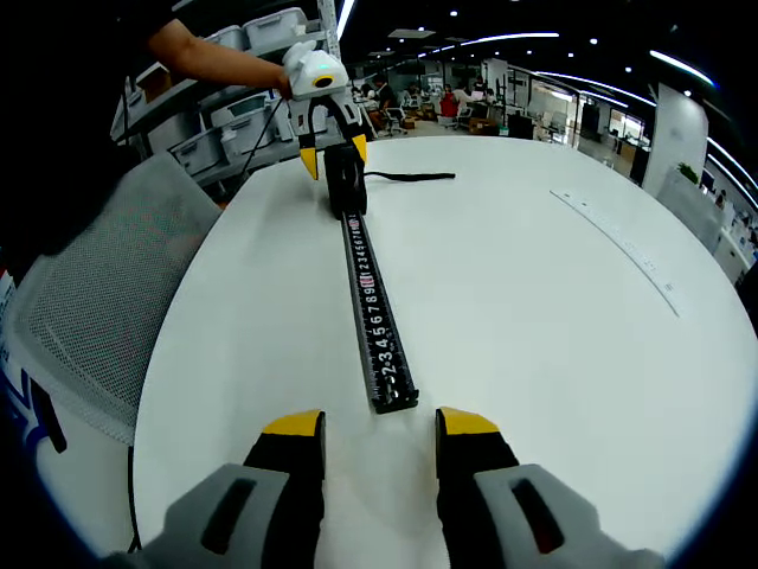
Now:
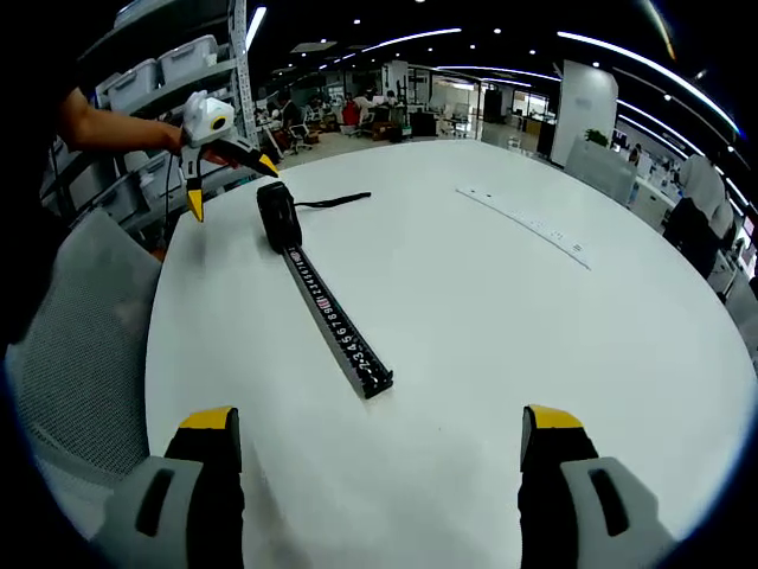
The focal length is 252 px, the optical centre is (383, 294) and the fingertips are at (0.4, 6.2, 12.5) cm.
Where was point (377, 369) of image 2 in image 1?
[403, 381]
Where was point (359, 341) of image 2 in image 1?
[393, 338]
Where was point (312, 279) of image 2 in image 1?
[363, 251]
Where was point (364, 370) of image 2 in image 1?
[386, 377]
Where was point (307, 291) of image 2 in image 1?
[353, 263]
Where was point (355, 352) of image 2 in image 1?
[384, 351]
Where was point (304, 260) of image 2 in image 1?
[362, 229]
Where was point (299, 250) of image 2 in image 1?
[359, 218]
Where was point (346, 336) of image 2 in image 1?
[380, 327]
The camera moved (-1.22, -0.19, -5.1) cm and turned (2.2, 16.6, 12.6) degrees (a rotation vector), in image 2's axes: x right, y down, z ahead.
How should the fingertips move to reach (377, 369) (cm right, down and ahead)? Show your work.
Match in image 1: (403, 381)
Lens distortion: small
Corrected for the turn = (403, 381) rotated by (-2.2, -16.6, -12.6) degrees = (350, 394)
Disparity in x = 350 − 377 = -27 px
Pixels from centre = 350 − 383 = -33 px
Depth = (focal length × move right − pixels from centre × move ahead) ÷ disparity = (252 × (-1.22) − (-33) × (-5.1)) ÷ (-27) = (-307.44 − 168.3) ÷ (-27) = -475.74 ÷ (-27) = 17.6 cm
Right of the camera ≈ -0.4 cm
Down from the camera ≈ 5.4 cm
Offset = (right, down, depth) − fingertips = (-0.4, 5.4, 17.6) − (0.4, 6.2, 12.5) = (-0.8, -0.8, 5.1) cm
Is that point where the fingertips would close? no
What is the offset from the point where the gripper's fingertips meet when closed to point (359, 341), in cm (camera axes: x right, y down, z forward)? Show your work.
Match in image 1: (393, 338)
Lens distortion: small
Corrected for the turn = (393, 338) rotated by (-2.2, -16.6, -12.6) degrees = (330, 354)
Disparity in x = 330 − 359 = -29 px
Pixels from centre = 330 − 383 = -53 px
Depth = (focal length × move right − pixels from centre × move ahead) ÷ disparity = (252 × (-1.22) − (-53) × (-5.1)) ÷ (-29) = (-307.44 − 270.3) ÷ (-29) = -577.74 ÷ (-29) = 19.9 cm
Right of the camera = (x − centre x) × depth ÷ focal length = (359 − 383) × 19.9 ÷ 252 = -1.9 cm
Down from the camera = (y − centre y) × depth ÷ focal length = (341 − 294) × 19.9 ÷ 252 = 3.7 cm
Offset = (right, down, depth) − fingertips = (-1.9, 3.7, 19.9) − (0.4, 6.2, 12.5) = (-2.3, -2.5, 7.4) cm
Is that point where the fingertips would close? no
